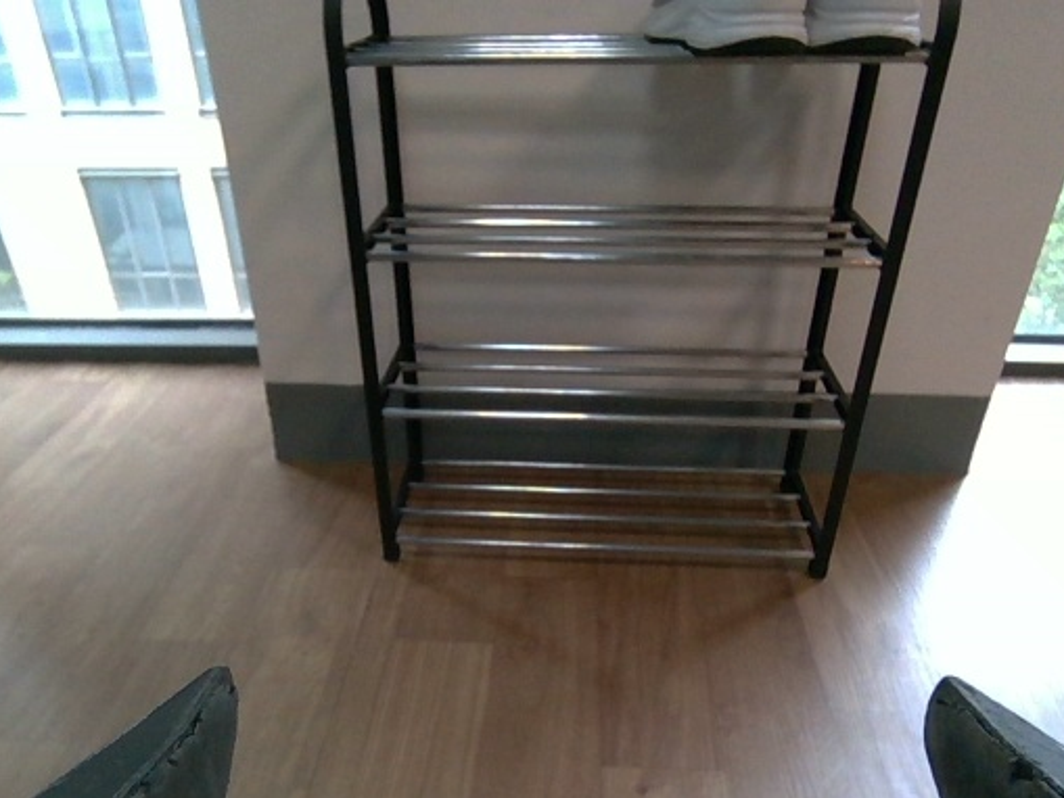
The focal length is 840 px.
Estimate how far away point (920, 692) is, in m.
0.81
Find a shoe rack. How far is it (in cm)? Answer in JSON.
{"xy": [479, 506], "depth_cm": 112.5}
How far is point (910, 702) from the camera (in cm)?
79.9
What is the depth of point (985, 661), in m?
0.84
